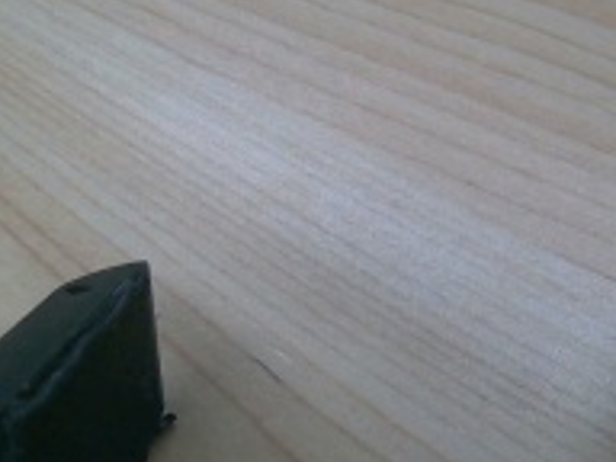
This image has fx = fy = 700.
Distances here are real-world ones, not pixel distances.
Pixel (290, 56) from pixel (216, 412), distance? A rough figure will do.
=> 3 in.
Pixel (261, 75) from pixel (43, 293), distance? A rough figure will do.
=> 2 in.
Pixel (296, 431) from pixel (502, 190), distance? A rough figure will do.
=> 2 in.
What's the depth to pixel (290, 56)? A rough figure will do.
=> 5 in.
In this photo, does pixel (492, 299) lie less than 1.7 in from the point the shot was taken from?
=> No.
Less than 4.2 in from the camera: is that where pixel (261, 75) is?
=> No.
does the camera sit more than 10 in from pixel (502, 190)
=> No.
